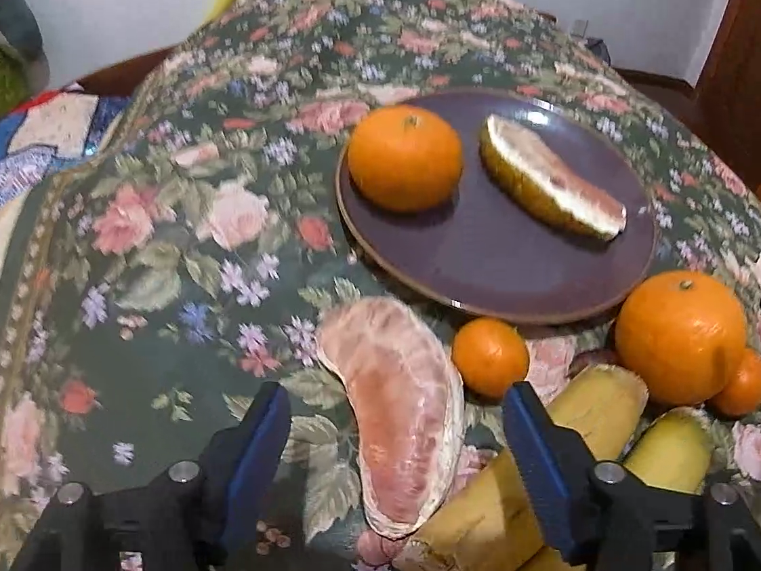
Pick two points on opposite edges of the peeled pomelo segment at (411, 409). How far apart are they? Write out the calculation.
Real size ≈ 4.2 cm
Opposite edges: (358, 425), (463, 394)
Apparent size = √((463 - 358)² + (425 - 394)²) = 109 px
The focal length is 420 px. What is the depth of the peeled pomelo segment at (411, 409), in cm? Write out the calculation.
Distance = focal length × real size / apparent size = 420 × 4.2 / 109 = 16.2 cm
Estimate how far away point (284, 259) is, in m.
0.208
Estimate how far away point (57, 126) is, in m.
0.590
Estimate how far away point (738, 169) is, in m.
1.418
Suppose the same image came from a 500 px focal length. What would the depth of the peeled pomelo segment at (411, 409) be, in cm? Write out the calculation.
Distance = focal length × real size / apparent size = 500 × 4.2 / 109 = 19.3 cm
